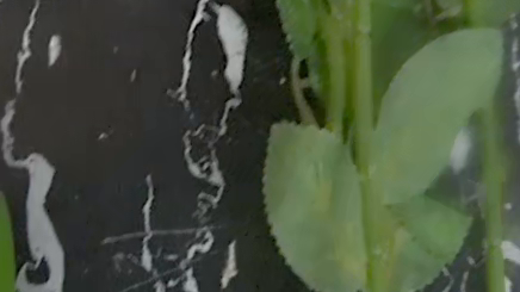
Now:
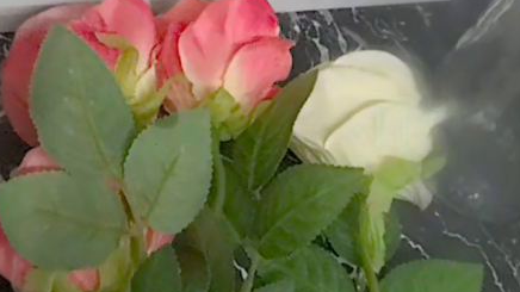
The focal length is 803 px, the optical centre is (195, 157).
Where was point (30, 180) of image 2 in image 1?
out of view
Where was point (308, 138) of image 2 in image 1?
out of view
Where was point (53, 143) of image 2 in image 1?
out of view
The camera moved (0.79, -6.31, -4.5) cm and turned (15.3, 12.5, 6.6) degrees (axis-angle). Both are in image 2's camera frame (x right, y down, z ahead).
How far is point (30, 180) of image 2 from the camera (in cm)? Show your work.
Same point in image 1: out of view, so can't triangulate
Depth ≈ 28.9 cm
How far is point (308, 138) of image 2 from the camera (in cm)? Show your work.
Same point in image 1: out of view, so can't triangulate
Depth ≈ 36.1 cm
